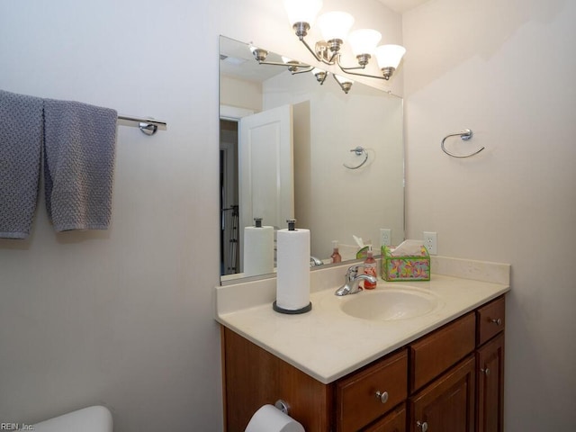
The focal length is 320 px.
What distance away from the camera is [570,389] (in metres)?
1.30

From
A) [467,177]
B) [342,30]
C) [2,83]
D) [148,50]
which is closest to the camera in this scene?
[2,83]

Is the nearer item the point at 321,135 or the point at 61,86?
the point at 61,86

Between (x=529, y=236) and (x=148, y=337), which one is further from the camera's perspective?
(x=529, y=236)

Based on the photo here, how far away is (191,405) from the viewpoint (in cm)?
110

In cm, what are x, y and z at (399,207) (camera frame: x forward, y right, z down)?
(184, 64, -5)

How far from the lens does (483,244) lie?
60.5 inches

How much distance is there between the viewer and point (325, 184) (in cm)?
154

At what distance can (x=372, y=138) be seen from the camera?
1.76 m

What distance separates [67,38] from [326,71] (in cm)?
103

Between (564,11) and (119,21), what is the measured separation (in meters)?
1.68

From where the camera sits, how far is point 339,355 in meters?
0.80

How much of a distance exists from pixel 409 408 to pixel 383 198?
1094 millimetres

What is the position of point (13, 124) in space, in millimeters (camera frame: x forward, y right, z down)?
(754, -652, -217)

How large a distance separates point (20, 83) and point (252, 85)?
72cm

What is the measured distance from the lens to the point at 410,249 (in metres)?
1.57

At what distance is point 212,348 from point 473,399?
102 cm

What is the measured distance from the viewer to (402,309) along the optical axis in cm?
140

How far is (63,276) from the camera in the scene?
2.89 feet

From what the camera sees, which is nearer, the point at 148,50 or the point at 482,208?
the point at 148,50

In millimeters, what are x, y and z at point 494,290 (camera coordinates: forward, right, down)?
(1386, 899, 323)

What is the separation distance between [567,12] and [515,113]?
1.33ft

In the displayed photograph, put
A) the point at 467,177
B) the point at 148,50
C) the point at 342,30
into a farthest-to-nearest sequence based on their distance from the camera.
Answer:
the point at 467,177
the point at 342,30
the point at 148,50
